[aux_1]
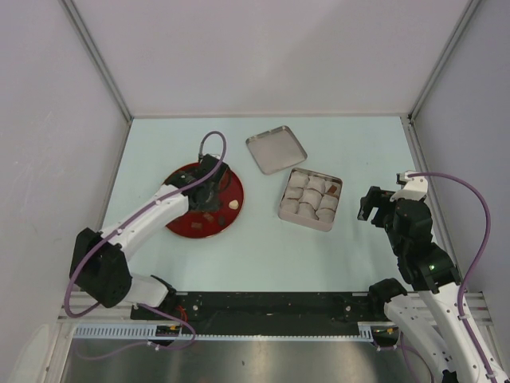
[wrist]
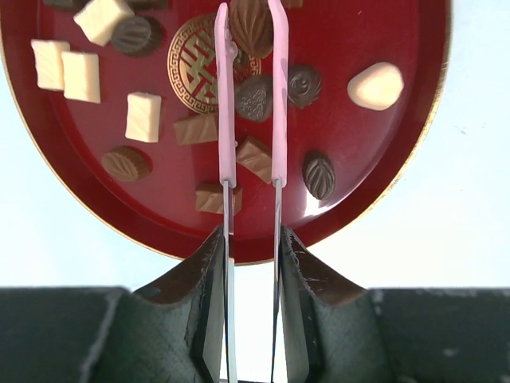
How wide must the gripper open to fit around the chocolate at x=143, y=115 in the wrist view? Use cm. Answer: 2.3
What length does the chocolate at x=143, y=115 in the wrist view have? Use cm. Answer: 3.5
